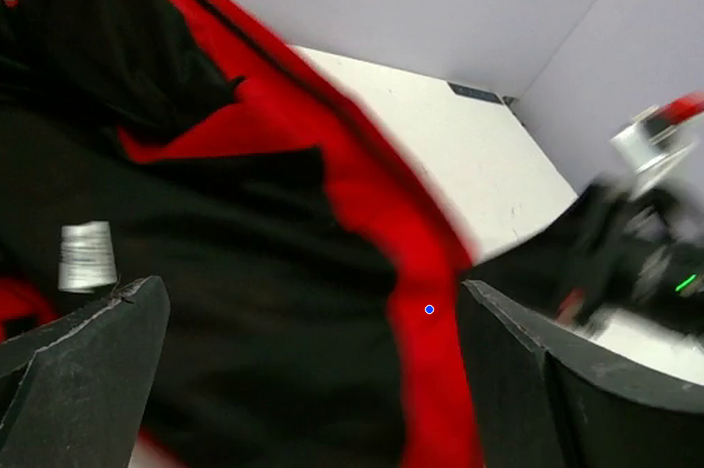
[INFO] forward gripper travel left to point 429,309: 10.8 centimeters
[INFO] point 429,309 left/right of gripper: Right
